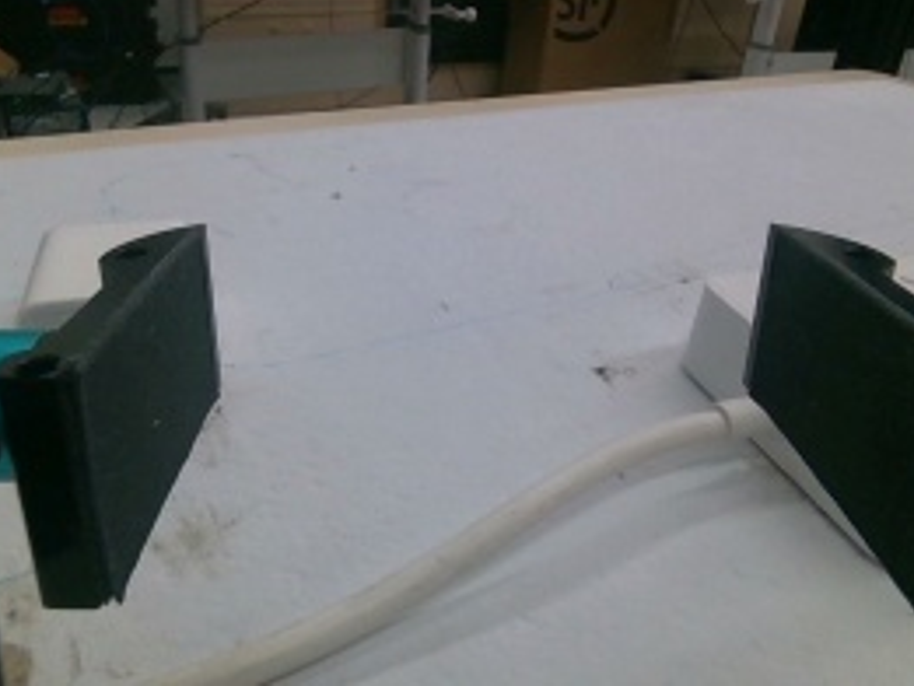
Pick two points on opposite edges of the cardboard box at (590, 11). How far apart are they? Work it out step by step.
True span ≈ 58.9 cm
Endpoints: (513, 7), (674, 16)
Apparent span = √((674 − 513)² + (16 − 7)²) = 161 px
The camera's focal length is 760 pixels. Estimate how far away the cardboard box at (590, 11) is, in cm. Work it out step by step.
Distance from the camera = focal length × true span ÷ apparent span = 760 × 58.9 ÷ 161 = 278.0 cm
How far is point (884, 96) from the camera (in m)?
0.57
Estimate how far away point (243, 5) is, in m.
2.20
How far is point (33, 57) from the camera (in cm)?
248.6
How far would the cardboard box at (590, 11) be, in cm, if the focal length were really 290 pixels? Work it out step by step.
Distance from the camera = focal length × true span ÷ apparent span = 290 × 58.9 ÷ 161 = 106.1 cm
